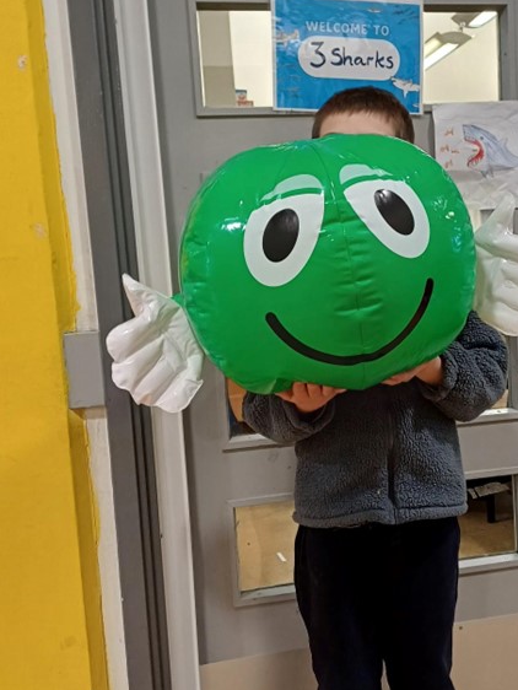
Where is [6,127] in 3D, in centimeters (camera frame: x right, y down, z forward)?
(-39, -34, 125)

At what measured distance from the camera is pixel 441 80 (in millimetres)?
1466

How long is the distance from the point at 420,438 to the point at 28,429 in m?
0.63

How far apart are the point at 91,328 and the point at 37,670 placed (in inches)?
23.1

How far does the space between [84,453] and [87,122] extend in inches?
21.6

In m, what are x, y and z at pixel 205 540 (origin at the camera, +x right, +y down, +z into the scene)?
(-0.10, 0.36, 1.45)

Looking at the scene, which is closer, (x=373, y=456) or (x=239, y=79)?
(x=373, y=456)

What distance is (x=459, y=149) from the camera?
1.44 meters

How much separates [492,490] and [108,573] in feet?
2.50

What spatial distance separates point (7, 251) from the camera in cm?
127

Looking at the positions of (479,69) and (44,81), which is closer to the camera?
(44,81)

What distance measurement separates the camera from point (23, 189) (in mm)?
1264

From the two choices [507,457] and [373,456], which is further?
[507,457]

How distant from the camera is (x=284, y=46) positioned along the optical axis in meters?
1.38

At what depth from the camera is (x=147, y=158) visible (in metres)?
1.33

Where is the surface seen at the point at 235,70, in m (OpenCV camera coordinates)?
(-0.04, -0.50, 1.43)

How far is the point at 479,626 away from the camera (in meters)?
1.53

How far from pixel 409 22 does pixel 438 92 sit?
0.14 meters

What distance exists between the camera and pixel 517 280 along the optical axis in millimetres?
999

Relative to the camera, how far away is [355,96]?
3.82ft

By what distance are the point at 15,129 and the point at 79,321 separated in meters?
0.32
